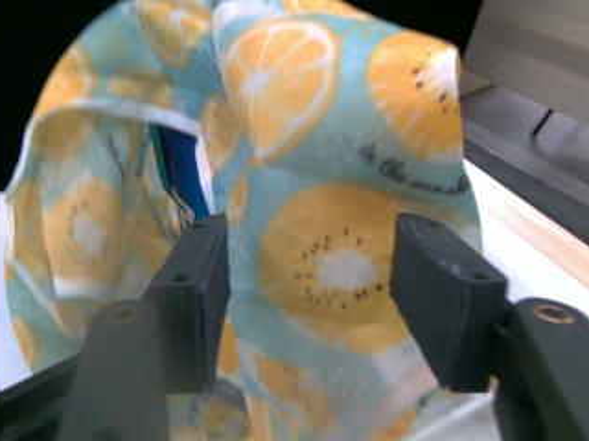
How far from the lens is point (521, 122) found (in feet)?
5.922

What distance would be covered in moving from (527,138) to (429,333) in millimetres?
1925

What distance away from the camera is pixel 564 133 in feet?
5.698

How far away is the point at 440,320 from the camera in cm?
7.6

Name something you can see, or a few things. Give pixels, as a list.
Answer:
- bag [328, 248]

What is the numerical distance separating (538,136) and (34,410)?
200.8cm

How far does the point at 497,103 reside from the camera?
191.7 cm

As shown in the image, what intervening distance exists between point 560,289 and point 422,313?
0.371 m

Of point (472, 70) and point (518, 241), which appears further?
point (472, 70)

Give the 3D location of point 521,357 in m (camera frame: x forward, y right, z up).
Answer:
(0.062, 0.034, -0.021)

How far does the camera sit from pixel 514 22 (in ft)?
4.606

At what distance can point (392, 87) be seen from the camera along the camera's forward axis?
9.3 cm

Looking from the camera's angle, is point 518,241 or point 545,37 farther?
point 545,37

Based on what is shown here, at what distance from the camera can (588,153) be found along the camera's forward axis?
163.1 cm

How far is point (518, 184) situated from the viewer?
150.8 centimetres

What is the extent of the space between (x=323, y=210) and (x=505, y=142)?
72.48 inches

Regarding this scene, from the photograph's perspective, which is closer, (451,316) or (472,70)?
(451,316)

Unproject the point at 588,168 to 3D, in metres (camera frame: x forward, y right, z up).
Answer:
(1.569, 1.117, 0.200)
